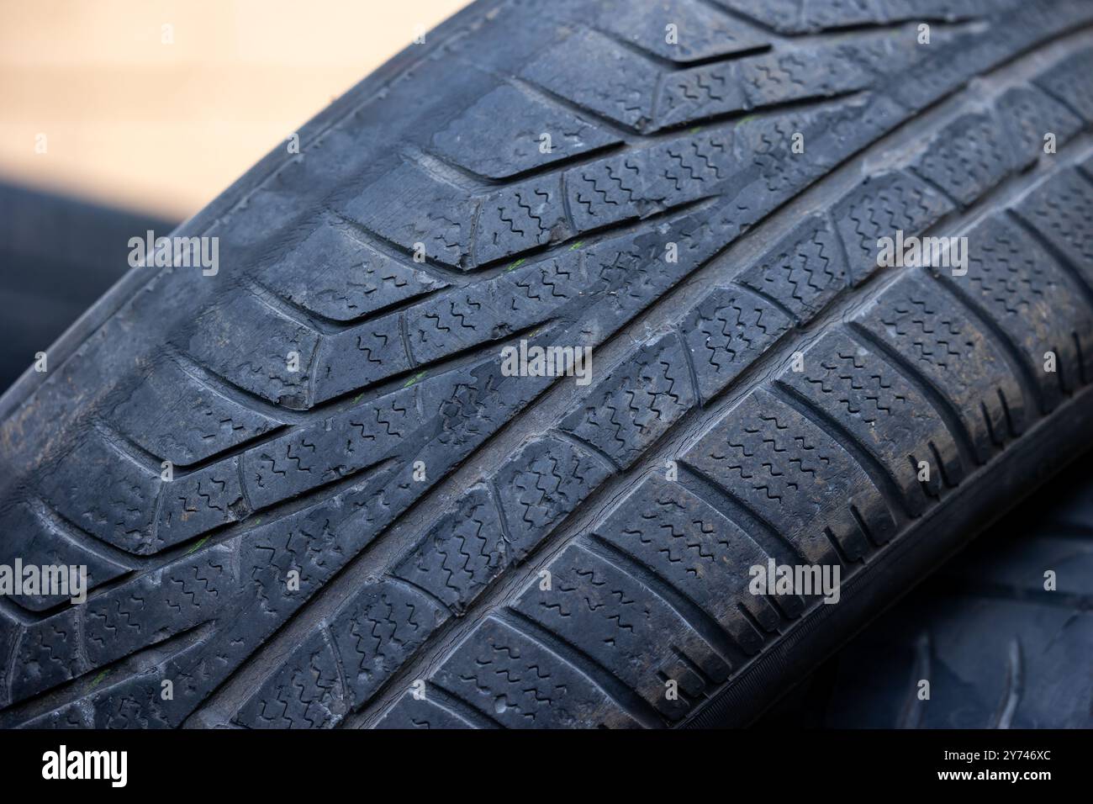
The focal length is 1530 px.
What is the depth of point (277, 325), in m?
0.325
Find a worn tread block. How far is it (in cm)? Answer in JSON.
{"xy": [794, 479], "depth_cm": 32.3}
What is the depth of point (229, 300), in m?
0.328
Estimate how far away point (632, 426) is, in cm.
32.0
